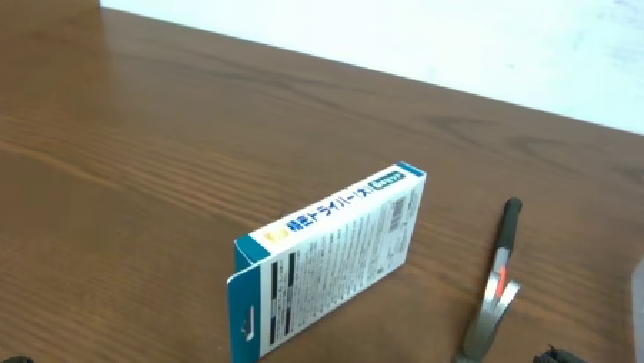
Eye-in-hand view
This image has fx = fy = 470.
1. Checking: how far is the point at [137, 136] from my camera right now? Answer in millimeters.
433 mm
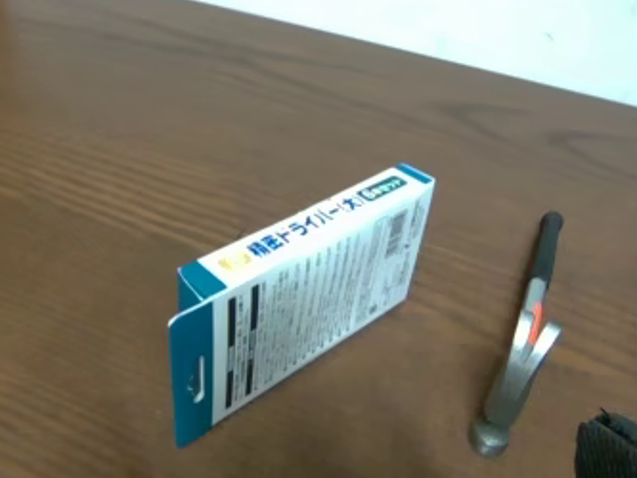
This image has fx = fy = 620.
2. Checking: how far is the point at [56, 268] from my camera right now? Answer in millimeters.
322 mm
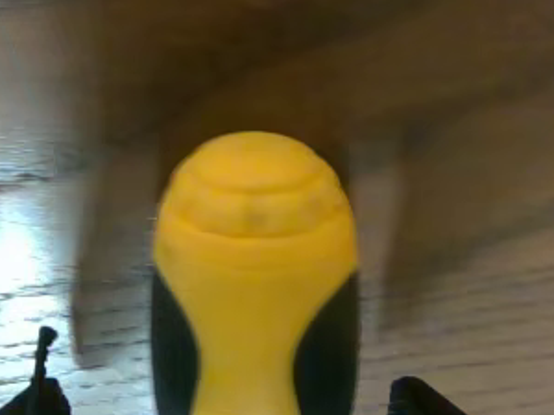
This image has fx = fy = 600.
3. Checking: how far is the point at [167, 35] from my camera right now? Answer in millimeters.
82 mm
